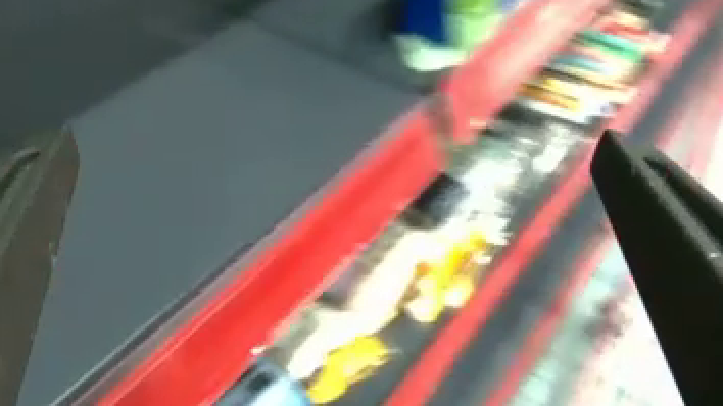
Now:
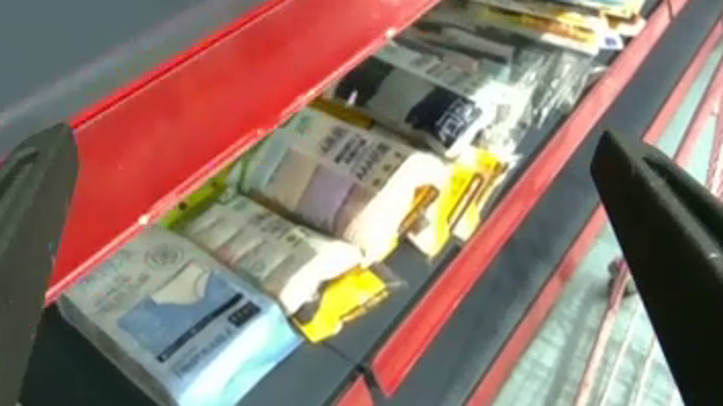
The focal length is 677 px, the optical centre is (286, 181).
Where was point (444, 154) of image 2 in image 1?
[436, 231]
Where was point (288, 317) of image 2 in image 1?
[297, 384]
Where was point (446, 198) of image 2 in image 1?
[440, 273]
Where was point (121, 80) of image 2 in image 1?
[187, 316]
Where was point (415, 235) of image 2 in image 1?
[412, 305]
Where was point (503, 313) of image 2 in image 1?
[497, 354]
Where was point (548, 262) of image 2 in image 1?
[540, 306]
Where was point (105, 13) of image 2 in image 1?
[172, 253]
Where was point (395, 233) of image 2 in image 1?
[394, 303]
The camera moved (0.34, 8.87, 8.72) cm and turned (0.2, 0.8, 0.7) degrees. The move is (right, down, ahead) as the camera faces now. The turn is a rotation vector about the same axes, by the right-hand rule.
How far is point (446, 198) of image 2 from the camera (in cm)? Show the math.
Match in image 1: (440, 273)
Lens distortion: small
Corrected for the turn = (440, 273) rotated by (-0.2, -0.8, -0.7) degrees = (431, 273)
Shift in y = 273 - 198 = 75 px
Pixels from centre = 273 - 181 = 92 px
Depth = (focal length * move down - pixels from centre * move ahead) / shift = (677 * 8.87 - 92 * 8.72) / 75 = (6004.99 - 802.24) / 75 = 5202.75 / 75 = 69.4 cm
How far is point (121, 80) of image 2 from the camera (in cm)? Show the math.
Match in image 1: (187, 316)
Lens distortion: small
Corrected for the turn = (187, 316) rotated by (-0.2, -0.8, -0.7) degrees = (179, 320)
Shift in y = 320 - 80 = 240 px
Pixels from centre = 320 - 181 = 139 px
Depth = (focal length * move down - pixels from centre * move ahead) / shift = (677 * 8.87 - 139 * 8.72) / 240 = (6004.99 - 1212.08) / 240 = 4792.91 / 240 = 20.0 cm
